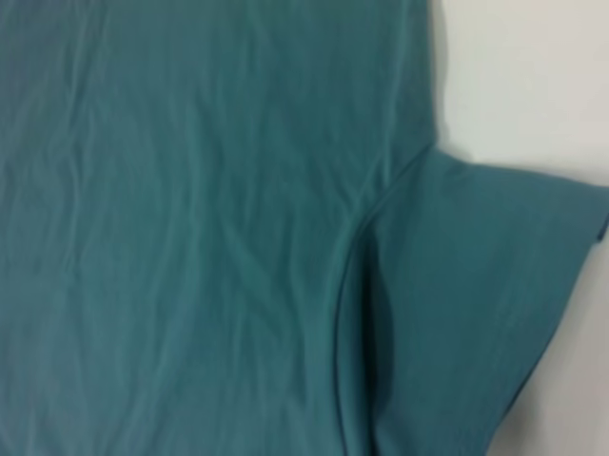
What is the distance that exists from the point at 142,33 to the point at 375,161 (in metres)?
0.21

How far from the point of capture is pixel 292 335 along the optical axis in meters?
0.27

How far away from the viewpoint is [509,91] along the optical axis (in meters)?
0.24

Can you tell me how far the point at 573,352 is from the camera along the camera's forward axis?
207 mm

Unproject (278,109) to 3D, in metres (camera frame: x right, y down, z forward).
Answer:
(-0.017, -0.064, 0.304)

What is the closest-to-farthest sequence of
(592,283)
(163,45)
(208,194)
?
1. (592,283)
2. (208,194)
3. (163,45)

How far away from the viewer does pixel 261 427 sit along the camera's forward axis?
264 millimetres

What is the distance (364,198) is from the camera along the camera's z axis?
0.858 feet

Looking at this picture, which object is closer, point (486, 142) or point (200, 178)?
point (486, 142)

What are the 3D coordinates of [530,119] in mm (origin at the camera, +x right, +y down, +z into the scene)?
(88, -44, 231)

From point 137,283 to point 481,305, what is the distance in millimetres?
196

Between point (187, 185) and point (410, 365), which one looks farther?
point (187, 185)

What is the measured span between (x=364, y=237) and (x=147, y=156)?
16.3 centimetres

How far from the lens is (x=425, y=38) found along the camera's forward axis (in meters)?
0.26

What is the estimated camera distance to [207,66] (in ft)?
1.12

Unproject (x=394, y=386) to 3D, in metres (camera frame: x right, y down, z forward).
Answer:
(0.034, 0.064, 0.237)

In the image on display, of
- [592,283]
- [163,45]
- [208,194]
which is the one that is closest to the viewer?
[592,283]

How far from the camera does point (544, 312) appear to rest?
0.700 ft

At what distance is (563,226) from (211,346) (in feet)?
0.57

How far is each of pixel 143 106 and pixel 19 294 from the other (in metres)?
0.15

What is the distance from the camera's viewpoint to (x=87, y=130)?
1.280 ft

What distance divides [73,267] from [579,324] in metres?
0.29

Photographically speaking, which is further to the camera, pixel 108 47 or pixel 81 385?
pixel 108 47
